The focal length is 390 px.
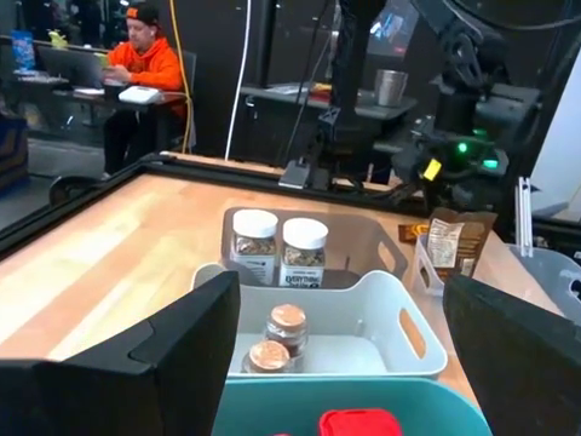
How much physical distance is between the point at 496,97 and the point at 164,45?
252.8 cm

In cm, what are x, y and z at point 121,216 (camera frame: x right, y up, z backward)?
(-26.5, 0.3, -61.8)

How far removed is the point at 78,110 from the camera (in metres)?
3.453

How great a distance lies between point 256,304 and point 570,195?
3.468m

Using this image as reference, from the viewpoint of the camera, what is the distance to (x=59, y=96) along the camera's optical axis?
78.56 inches

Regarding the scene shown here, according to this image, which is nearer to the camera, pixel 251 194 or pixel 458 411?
pixel 458 411

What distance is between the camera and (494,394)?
0.081 metres

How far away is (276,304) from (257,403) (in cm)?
14.6

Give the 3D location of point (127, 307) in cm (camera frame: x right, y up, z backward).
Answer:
(-17.5, -9.6, -42.2)

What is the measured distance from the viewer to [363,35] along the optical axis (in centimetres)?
66.2

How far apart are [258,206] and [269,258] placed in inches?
13.23

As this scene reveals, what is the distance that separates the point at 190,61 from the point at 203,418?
116.60 inches

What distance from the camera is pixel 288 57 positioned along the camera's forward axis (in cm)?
233.8

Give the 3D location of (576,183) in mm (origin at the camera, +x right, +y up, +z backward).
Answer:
(2224, 268, -2985)

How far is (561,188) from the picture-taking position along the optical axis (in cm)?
302.1

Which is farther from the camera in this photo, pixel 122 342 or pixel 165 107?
pixel 165 107

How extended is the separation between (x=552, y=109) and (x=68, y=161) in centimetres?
350.5

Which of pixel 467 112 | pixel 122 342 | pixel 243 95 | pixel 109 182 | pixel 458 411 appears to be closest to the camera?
pixel 122 342

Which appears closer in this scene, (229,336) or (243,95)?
(229,336)

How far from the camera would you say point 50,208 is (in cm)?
57.5

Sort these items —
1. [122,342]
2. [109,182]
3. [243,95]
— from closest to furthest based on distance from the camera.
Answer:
[122,342], [109,182], [243,95]

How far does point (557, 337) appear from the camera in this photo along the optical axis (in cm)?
6.7

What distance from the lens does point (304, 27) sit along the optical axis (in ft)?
7.500
